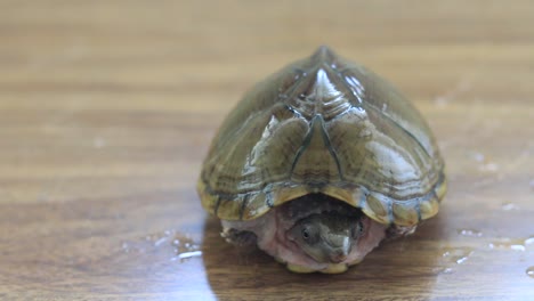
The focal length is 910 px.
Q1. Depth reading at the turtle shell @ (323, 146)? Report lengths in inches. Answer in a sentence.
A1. That's 10.5 in.

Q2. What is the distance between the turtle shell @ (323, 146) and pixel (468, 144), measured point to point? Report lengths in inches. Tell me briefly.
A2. Best guess: 3.7 in.

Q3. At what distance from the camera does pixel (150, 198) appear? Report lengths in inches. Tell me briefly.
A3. About 12.6 in.

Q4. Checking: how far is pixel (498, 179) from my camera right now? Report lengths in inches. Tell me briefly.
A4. 12.6 in from the camera.

